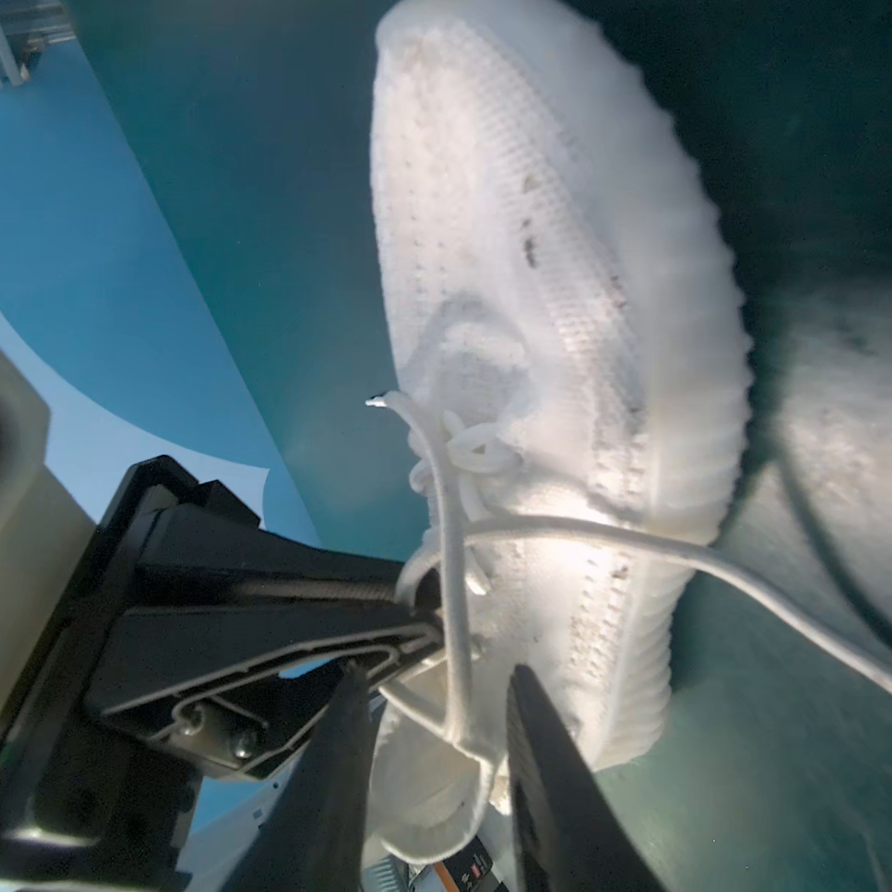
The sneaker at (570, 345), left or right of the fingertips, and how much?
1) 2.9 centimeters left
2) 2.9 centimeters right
2)

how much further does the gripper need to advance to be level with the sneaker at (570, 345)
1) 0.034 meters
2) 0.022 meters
1)

